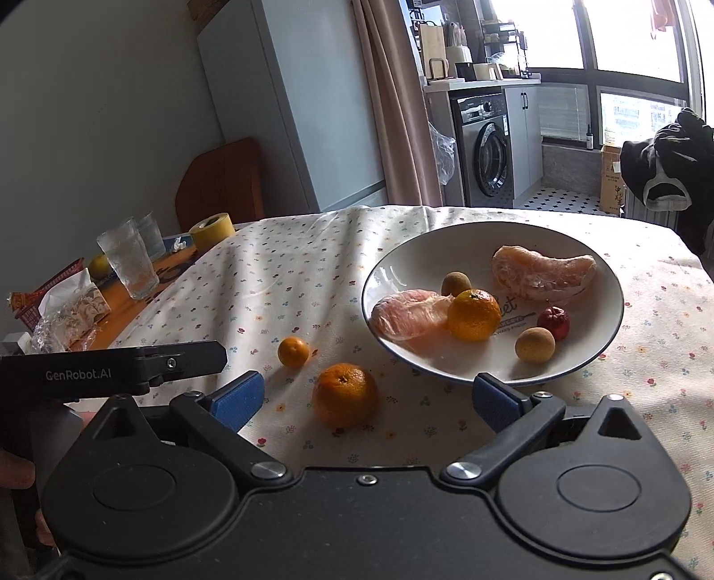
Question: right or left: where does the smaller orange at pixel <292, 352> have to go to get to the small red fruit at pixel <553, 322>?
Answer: right

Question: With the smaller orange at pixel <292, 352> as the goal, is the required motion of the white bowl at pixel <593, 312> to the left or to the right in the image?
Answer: left

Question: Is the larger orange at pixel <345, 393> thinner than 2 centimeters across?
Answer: no

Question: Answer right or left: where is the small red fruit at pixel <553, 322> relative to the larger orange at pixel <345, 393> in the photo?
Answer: right

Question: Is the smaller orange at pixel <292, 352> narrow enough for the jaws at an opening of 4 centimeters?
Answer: yes

